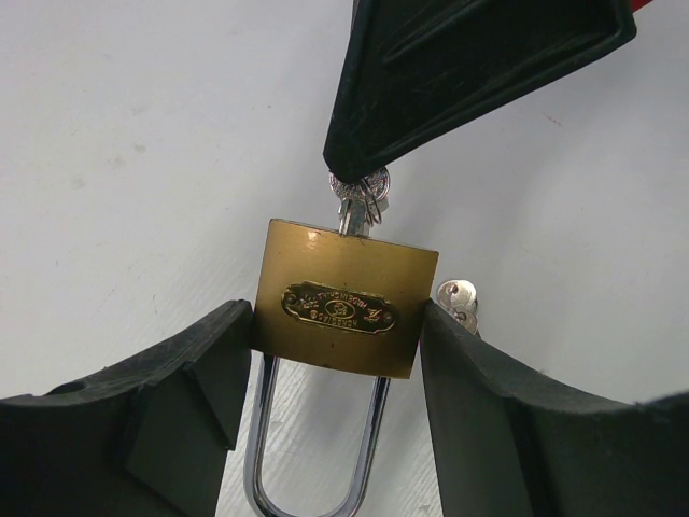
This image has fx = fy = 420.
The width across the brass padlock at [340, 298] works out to 55 mm.
